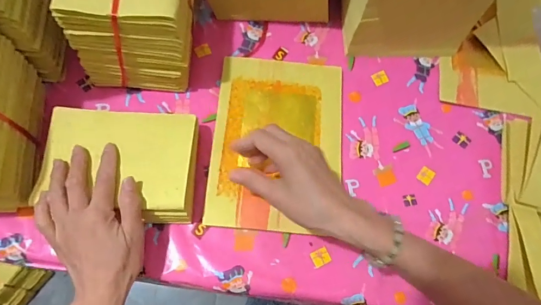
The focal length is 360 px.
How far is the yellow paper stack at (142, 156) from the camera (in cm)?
41.3
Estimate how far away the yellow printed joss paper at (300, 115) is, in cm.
45.9
